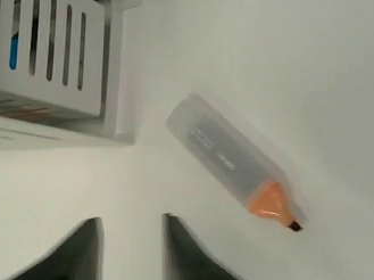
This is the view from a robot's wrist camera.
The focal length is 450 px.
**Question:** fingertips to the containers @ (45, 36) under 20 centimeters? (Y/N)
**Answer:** Y.

